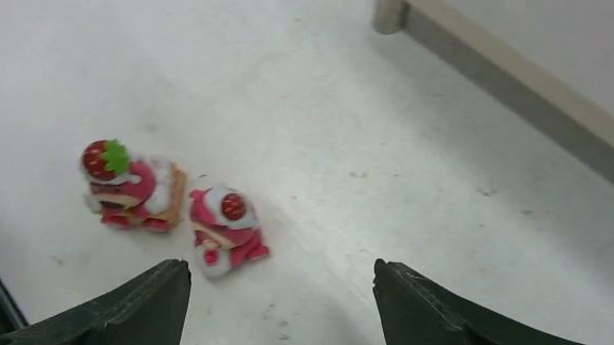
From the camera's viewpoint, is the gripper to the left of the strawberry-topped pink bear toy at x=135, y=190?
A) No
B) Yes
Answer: A
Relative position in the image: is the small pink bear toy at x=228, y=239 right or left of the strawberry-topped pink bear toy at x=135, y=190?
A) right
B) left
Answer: A
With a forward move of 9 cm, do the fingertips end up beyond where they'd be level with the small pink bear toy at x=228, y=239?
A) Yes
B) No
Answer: A
